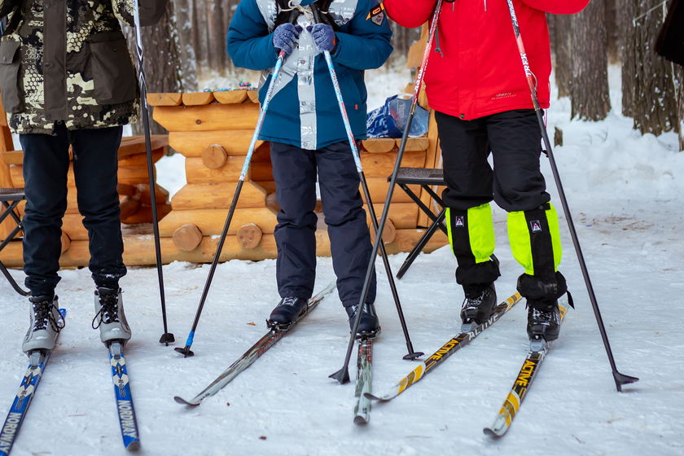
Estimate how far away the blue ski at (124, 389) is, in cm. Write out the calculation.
Edges: (113, 340), (133, 451)
Actual size ≈ 38.2 cm
Size in pixels = √((133 - 113)² + (451 - 340)²) = 113 px
Focal length ≈ 770 px
Distance = focal length · actual size / size in pixels = 770 · 38.2 / 113 = 260.3 cm
